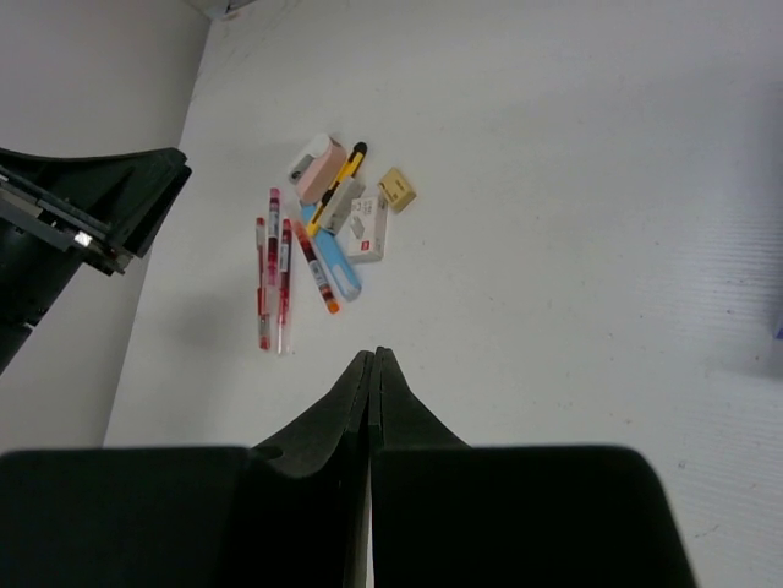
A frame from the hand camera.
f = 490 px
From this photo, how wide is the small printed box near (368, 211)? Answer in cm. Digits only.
3
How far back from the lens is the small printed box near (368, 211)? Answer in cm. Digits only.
43
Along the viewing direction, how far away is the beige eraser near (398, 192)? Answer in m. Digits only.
0.41
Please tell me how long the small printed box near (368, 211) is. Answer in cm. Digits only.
6
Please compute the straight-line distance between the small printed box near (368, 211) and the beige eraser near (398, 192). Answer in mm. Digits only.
31
